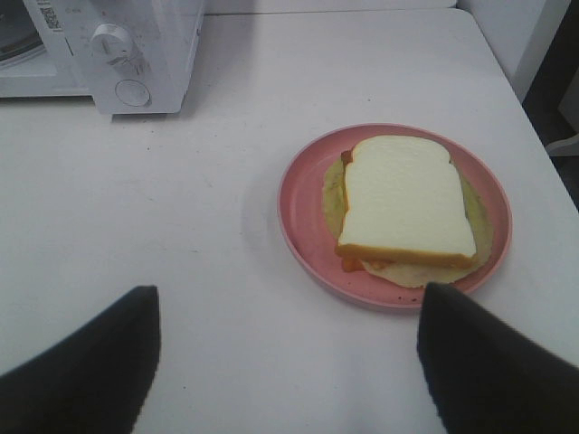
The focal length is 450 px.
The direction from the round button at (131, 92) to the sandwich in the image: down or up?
down

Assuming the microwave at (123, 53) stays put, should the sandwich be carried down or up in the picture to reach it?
up

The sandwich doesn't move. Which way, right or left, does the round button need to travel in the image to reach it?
right

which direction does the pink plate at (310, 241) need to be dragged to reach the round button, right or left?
left

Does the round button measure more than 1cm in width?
yes

